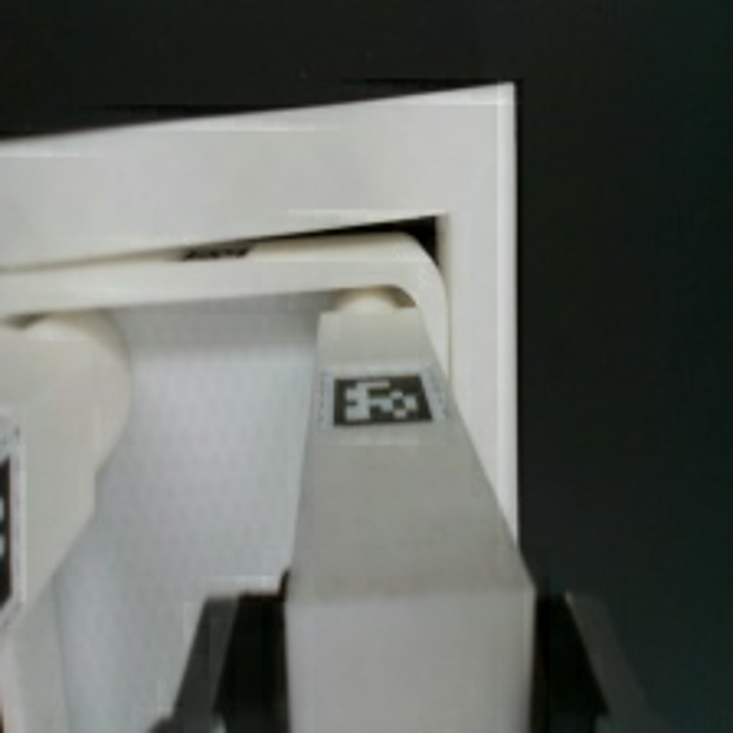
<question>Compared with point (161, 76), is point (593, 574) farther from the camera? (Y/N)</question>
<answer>Y</answer>
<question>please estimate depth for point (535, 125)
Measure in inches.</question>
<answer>7 in</answer>
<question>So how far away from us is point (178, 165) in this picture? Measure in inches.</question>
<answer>6 in</answer>
